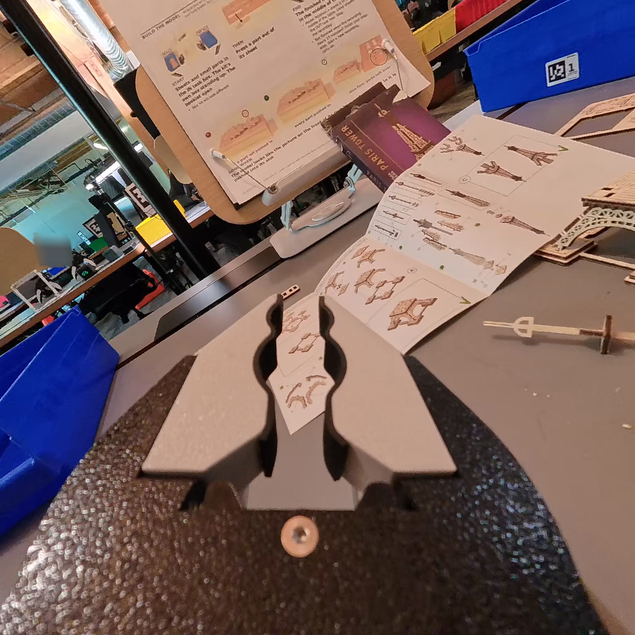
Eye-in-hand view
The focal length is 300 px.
Estimate the distance from the camera to the point at x=436, y=201. Measure in centimetres.
Answer: 29.4 centimeters
Estimate how far the point at x=436, y=201 lies from the point at x=248, y=403 in the physical scene. Measure in centimetres.
Answer: 28.3 centimeters
What's the distance to the point at x=248, y=403 from the camera position (centimetres)?
Answer: 7.7 centimeters
Is the point at x=582, y=27 or the point at x=281, y=421 the nearer one?
Answer: the point at x=281, y=421
Measure the straight-line distance from the point at x=582, y=27 to the point at x=281, y=421. Measure in centimetres.
Answer: 58.5 centimeters
Check whether the distance from the camera to the point at x=401, y=33 is below 90 centimeters.
Answer: yes
How far away does the point at x=176, y=484 sit from the point where this was shot (centimetres)?
Answer: 5.8 centimeters
Camera distance of the point at x=138, y=185 (centimetres)?
Answer: 70.8 centimeters
